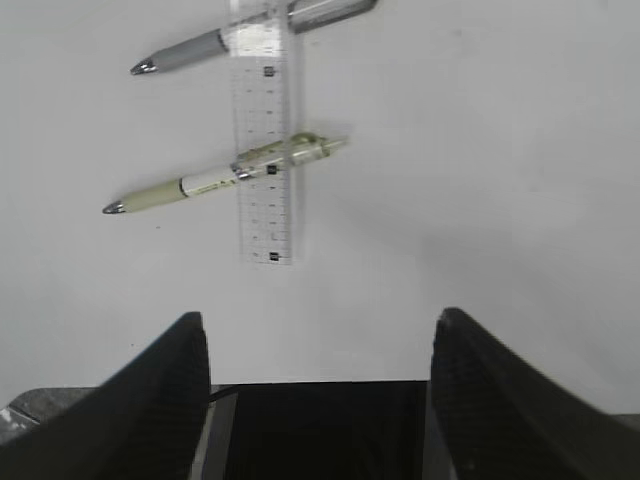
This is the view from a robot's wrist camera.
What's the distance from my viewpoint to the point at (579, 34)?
The range from the camera to the point at (579, 34) is 229 mm.

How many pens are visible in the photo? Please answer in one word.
Two

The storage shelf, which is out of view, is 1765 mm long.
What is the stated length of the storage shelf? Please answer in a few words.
1765 mm

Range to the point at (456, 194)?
The image puts the point at (456, 194) at a depth of 260 mm.

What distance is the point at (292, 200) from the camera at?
Looking through the camera, the point at (292, 200) is about 277 mm away.

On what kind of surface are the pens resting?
The pens are resting on a white surface.

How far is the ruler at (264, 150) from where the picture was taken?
From the lens, the ruler at (264, 150) is about 262 mm away.

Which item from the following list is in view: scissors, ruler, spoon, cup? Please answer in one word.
Ruler

